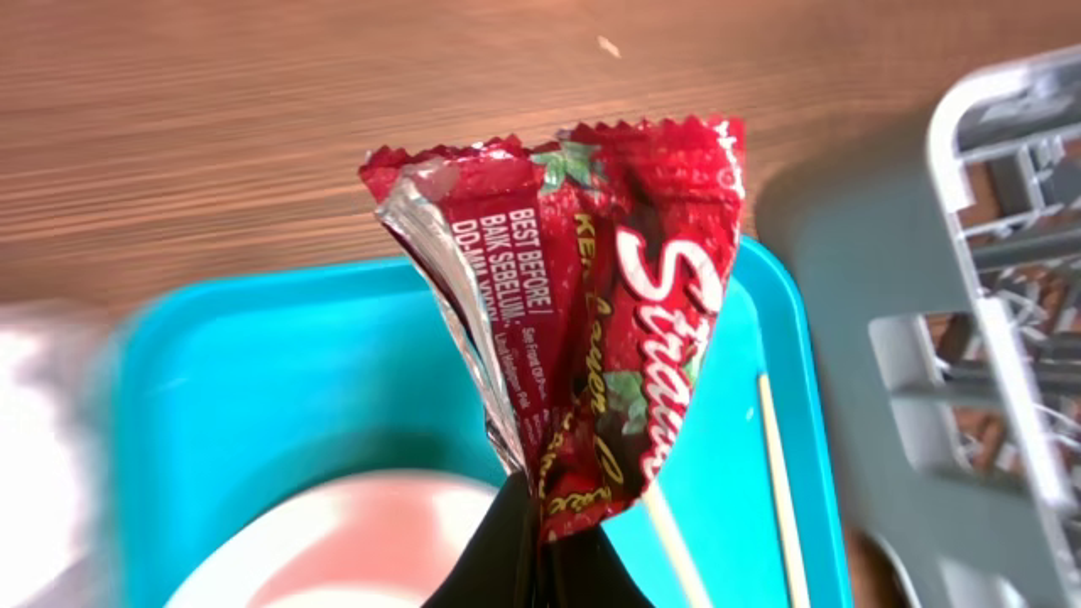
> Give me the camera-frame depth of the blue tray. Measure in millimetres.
It's about 235 mm away.
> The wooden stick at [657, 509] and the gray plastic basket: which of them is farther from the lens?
The wooden stick, it's more distant.
